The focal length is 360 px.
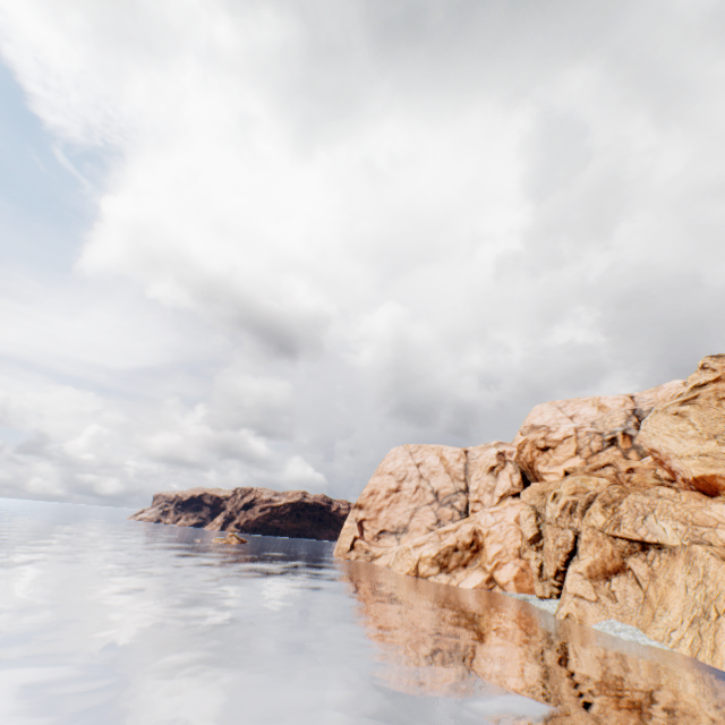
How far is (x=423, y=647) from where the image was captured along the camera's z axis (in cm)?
2347

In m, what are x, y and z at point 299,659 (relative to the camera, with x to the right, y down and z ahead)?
(-3.38, 16.00, 19.50)

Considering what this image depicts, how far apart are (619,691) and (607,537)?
2302cm

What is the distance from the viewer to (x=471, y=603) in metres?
39.4

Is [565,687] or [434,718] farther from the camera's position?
[565,687]

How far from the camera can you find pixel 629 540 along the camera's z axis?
37.8m

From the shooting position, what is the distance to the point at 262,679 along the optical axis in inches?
665

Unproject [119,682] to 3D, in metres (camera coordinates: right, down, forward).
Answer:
(-10.33, 13.60, 15.41)

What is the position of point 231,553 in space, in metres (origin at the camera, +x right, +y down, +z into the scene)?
(-23.42, 34.16, 64.88)

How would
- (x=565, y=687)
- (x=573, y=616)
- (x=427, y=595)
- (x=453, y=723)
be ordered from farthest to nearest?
(x=427, y=595) > (x=573, y=616) > (x=565, y=687) > (x=453, y=723)

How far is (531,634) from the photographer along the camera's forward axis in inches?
1133

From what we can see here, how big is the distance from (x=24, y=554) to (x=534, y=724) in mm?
57312

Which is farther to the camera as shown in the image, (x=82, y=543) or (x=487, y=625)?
(x=82, y=543)

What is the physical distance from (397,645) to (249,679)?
10.6 meters

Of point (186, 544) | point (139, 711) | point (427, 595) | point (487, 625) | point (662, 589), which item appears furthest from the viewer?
point (186, 544)

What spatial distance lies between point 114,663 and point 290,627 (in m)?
11.2

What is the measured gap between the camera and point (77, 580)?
33281 mm

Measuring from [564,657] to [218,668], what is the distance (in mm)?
21855

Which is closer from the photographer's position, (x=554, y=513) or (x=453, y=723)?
(x=453, y=723)

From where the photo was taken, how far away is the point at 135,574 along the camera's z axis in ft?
125

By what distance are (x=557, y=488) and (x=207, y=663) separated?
43658mm

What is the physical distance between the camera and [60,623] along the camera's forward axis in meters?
21.8

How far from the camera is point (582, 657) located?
24.3 meters
